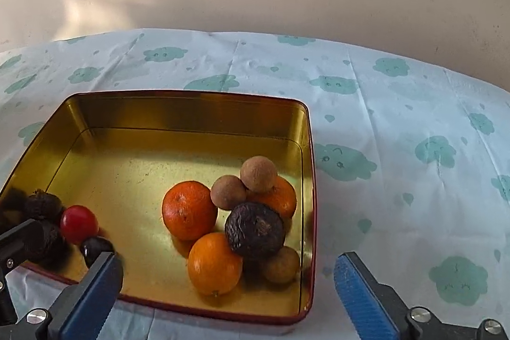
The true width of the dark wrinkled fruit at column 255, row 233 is 0.036 m.
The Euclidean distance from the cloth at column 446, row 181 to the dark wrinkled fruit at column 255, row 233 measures 0.215 m.
